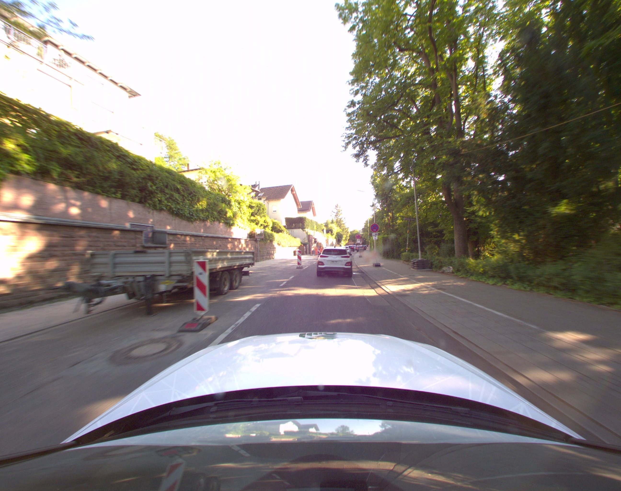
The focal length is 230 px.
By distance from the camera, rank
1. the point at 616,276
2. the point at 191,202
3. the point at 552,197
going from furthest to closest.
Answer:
1. the point at 191,202
2. the point at 552,197
3. the point at 616,276

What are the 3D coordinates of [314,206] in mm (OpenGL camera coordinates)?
(-158, 12034, -74812)

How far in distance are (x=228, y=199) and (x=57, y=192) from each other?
44.6ft

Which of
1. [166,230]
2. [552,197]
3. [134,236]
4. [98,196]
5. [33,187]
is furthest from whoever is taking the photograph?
[166,230]

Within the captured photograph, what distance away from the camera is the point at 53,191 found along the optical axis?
24.4 feet

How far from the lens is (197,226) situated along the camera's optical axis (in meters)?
15.5

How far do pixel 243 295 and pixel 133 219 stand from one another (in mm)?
7188

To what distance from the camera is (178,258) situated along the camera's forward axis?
5.50m

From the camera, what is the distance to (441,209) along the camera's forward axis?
1404cm

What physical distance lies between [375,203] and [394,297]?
2478 cm

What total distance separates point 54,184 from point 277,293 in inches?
314

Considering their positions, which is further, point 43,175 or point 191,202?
point 191,202

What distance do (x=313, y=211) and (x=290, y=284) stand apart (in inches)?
2678

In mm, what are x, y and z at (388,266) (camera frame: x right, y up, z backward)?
(4819, -1455, -15176)

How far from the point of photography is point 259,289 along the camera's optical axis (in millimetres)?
8437

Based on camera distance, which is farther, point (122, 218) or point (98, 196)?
point (122, 218)

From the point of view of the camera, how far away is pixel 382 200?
26621mm

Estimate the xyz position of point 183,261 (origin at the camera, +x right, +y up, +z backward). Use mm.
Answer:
(-3120, -417, -5502)

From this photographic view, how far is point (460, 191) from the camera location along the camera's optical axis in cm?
900

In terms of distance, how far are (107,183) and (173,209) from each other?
12.4ft

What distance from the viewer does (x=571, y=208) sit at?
228 inches

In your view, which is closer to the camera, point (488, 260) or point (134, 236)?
point (488, 260)

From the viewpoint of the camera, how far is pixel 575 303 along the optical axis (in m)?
4.90
